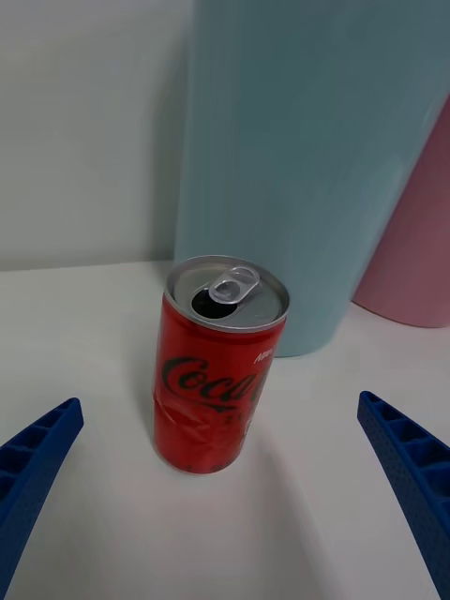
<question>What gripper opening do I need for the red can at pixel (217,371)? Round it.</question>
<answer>5 cm</answer>
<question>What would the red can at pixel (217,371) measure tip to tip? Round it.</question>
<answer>11 cm</answer>
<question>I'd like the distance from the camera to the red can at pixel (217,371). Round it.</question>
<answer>14 cm</answer>
